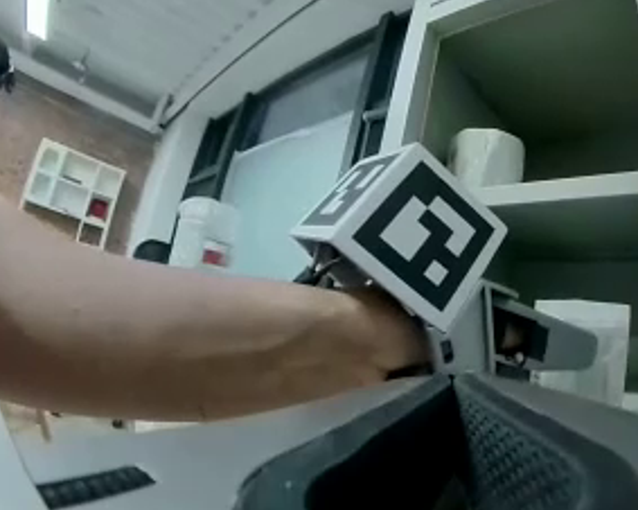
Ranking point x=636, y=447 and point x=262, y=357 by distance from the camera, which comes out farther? point x=262, y=357
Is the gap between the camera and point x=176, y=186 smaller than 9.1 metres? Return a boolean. True
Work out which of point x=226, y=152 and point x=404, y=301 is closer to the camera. point x=404, y=301
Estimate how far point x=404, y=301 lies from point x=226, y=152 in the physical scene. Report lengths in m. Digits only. 3.230
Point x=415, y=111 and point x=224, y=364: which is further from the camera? point x=415, y=111
